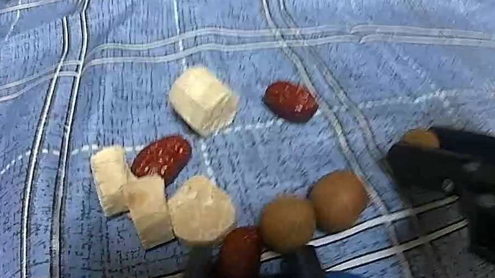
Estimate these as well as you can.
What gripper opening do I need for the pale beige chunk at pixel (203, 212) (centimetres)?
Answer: Roughly 2.4 centimeters.
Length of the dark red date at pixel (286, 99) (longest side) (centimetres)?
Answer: Best guess, 2.8 centimeters.
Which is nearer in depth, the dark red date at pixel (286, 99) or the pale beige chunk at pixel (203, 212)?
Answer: Should be the pale beige chunk.
